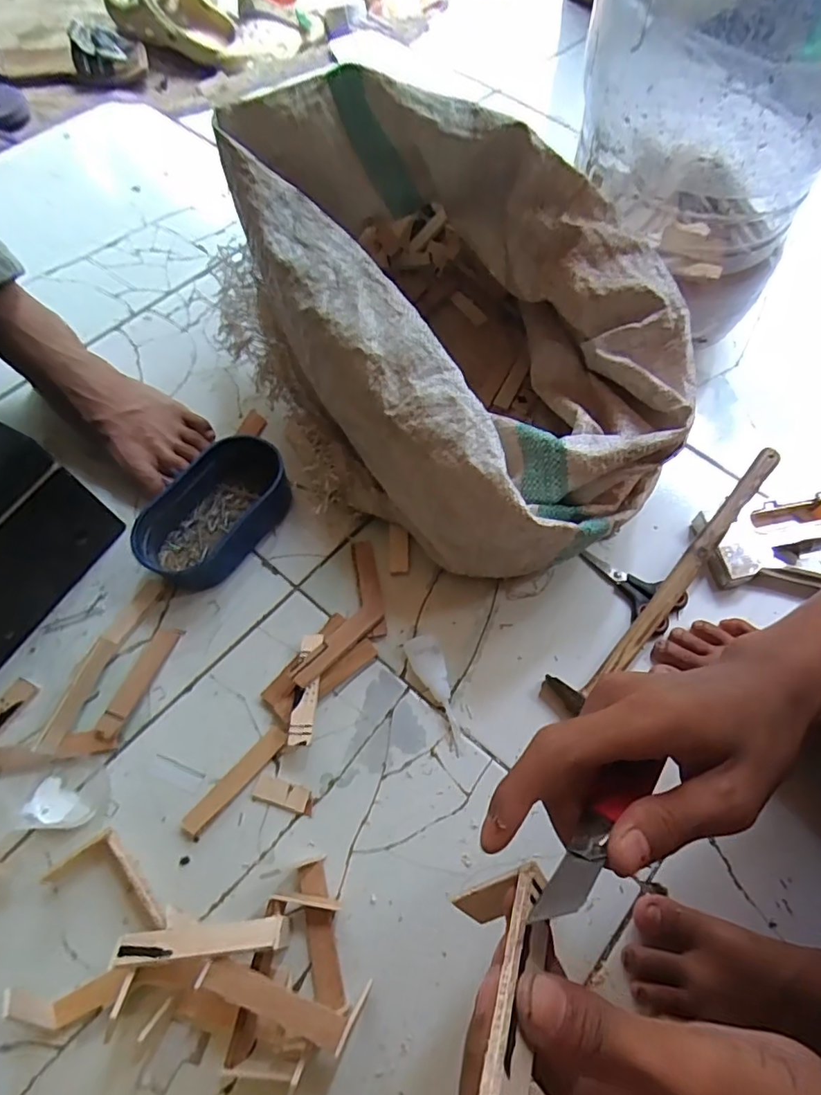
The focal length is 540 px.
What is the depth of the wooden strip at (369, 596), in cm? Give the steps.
Edge pixels: (360, 540), (377, 639)
Physical span ≈ 9.5 cm
Span in pixels = sqrt((377 - 360)^2 + (639 - 540)^2) = 100 px
Distance from the camera = focal length * physical span / span in pixels = 540 * 9.5 / 100 = 51.3 cm
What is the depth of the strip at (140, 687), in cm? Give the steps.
Edge pixels: (169, 629), (101, 742)
Physical span ≈ 11.3 cm
Span in pixels = sqrt((169 - 101)^2 + (742 - 629)^2) = 132 px
Distance from the camera = focal length * physical span / span in pixels = 540 * 11.3 / 132 = 46.2 cm
